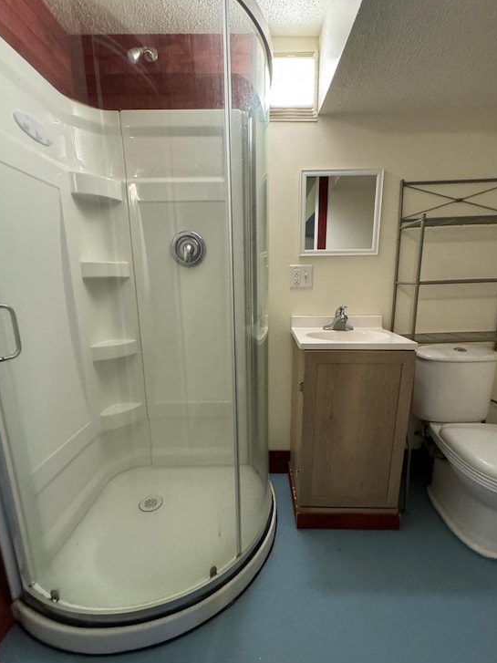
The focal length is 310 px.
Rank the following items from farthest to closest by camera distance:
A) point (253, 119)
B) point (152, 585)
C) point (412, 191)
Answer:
point (412, 191) > point (253, 119) > point (152, 585)

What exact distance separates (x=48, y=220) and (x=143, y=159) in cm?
51

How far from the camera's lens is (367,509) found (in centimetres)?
135

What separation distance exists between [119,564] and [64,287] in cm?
107

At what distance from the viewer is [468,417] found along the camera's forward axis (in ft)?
4.81

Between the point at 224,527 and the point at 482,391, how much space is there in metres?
1.34

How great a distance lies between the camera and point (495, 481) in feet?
3.63

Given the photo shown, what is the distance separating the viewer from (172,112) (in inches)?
55.7

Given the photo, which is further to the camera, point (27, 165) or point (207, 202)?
point (207, 202)

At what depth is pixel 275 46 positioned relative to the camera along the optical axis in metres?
1.53

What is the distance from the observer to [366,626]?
97cm

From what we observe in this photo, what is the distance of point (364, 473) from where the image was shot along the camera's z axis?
1323 millimetres

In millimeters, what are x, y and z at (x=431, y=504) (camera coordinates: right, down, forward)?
(931, 883, 1498)

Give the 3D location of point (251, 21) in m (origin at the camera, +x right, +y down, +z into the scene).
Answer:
(0.01, -1.06, 1.14)

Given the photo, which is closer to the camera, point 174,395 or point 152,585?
point 152,585

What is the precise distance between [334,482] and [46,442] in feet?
3.87

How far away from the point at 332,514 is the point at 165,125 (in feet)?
6.21

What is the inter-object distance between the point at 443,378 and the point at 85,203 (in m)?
1.81

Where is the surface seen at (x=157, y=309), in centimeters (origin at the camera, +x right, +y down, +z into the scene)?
(-45, -10, 154)

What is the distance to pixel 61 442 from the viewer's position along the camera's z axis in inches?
47.7

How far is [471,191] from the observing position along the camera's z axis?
155 centimetres

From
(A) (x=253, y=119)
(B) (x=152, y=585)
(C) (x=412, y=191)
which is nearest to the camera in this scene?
(B) (x=152, y=585)

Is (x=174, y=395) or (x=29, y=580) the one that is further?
(x=174, y=395)
